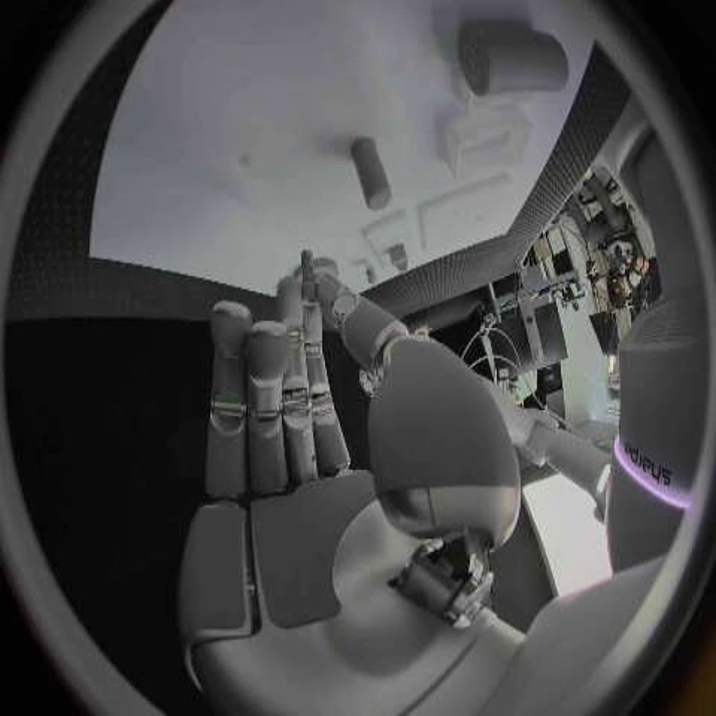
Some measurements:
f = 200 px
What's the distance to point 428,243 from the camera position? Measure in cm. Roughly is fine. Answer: 27 centimetres
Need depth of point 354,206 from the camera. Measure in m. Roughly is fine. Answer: 0.17 metres
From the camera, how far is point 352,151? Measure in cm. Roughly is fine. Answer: 11 centimetres
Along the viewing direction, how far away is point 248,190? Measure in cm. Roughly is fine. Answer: 11 centimetres
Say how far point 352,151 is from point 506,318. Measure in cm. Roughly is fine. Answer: 139 centimetres
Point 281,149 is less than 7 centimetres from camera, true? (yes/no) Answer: no
